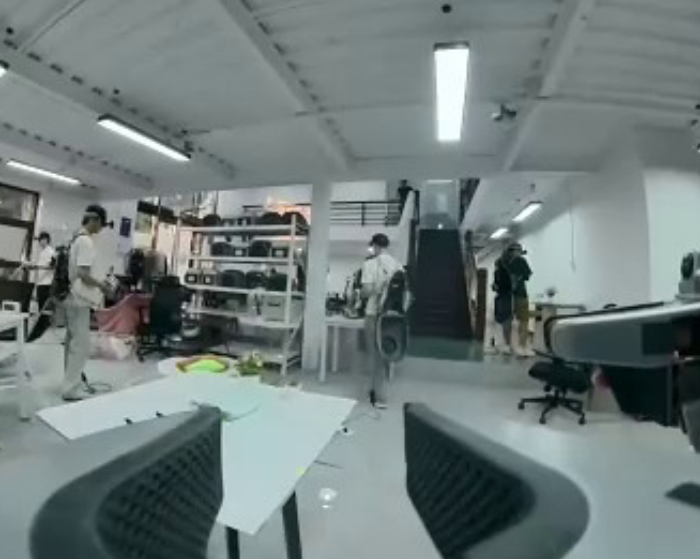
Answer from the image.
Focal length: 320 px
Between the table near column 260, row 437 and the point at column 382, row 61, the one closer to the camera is the table near column 260, row 437.
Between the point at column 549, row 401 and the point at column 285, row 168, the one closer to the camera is the point at column 549, row 401.
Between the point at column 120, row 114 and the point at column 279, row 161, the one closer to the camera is the point at column 120, row 114.
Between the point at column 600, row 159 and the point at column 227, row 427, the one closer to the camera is the point at column 227, row 427.
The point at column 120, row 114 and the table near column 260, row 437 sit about 352 cm from each other.
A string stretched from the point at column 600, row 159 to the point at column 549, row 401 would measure 292 cm.
